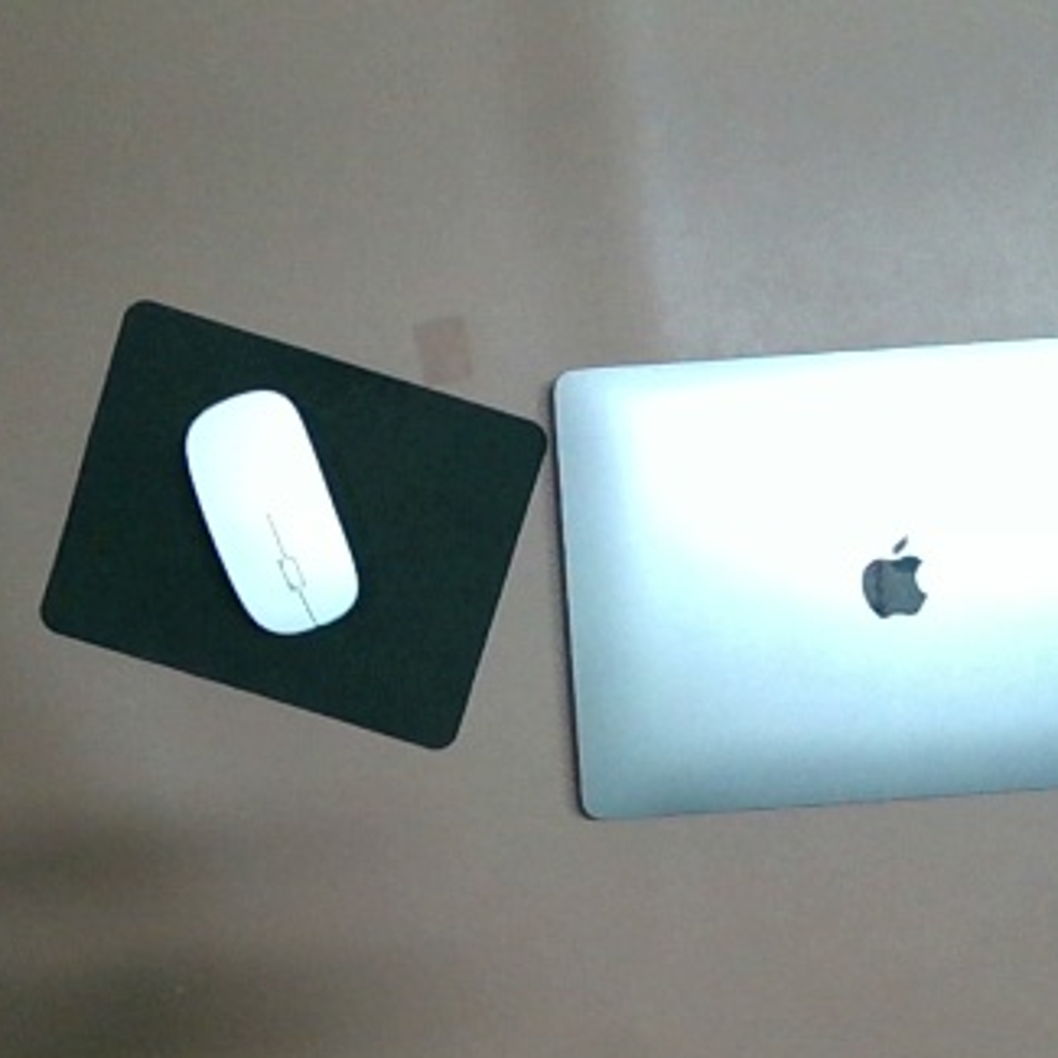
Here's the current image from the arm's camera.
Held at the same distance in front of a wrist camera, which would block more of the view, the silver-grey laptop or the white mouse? The silver-grey laptop
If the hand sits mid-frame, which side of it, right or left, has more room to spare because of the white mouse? Right
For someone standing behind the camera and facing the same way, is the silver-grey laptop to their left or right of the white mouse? Right
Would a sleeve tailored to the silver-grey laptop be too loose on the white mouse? Yes
